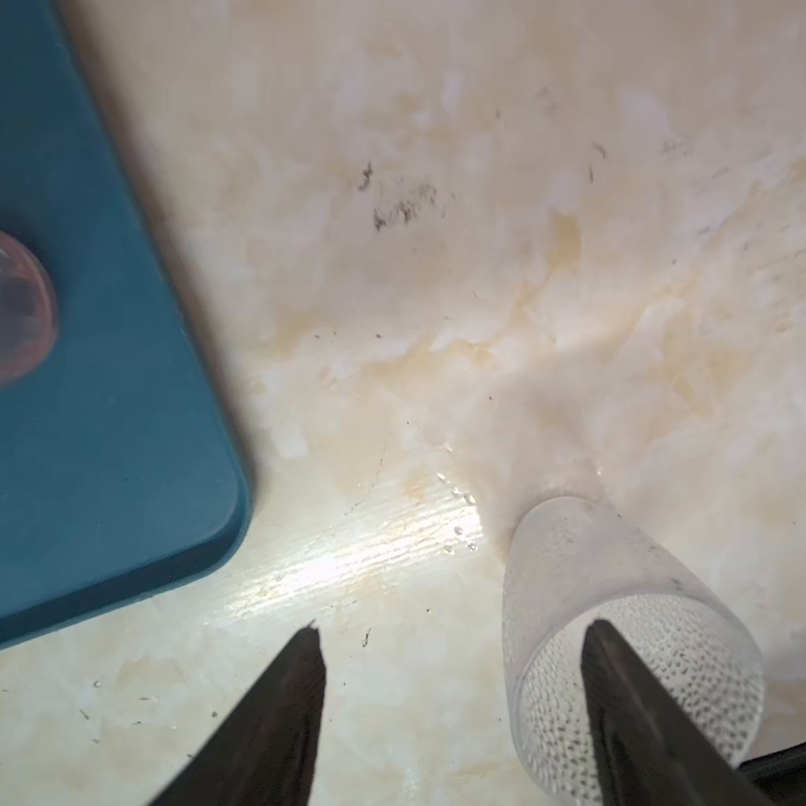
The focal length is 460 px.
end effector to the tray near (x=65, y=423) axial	9.4 cm.
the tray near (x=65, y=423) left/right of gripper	Left.
